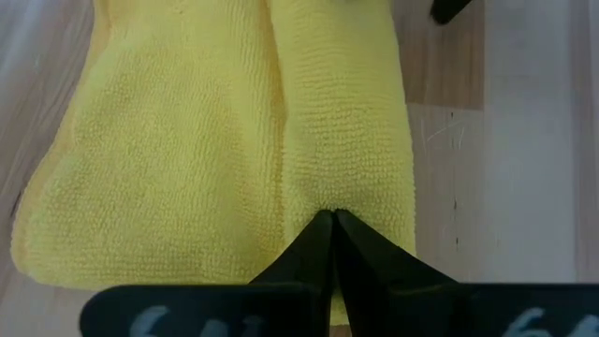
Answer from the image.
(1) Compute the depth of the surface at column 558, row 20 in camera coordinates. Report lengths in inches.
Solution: 5.5 inches
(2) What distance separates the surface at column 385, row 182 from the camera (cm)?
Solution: 10.5 centimeters
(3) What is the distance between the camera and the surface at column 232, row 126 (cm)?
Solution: 12.7 centimeters
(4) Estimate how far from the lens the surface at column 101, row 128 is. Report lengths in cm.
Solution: 12.5 centimeters
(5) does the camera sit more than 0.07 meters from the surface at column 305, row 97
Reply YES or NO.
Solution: YES
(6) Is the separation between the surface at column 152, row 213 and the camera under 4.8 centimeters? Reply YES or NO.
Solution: NO
